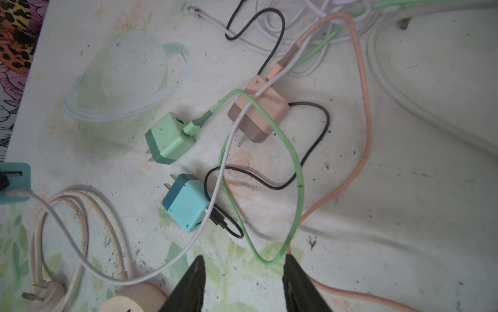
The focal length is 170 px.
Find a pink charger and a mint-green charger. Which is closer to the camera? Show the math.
Pink charger: at (258, 116), depth ≈ 16.0 cm
Mint-green charger: at (169, 138), depth ≈ 19.3 cm
Depths: 16.0 < 19.3
Closer to the camera: pink charger
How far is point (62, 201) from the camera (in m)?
0.269
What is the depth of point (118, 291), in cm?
22.9
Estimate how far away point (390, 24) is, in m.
0.157
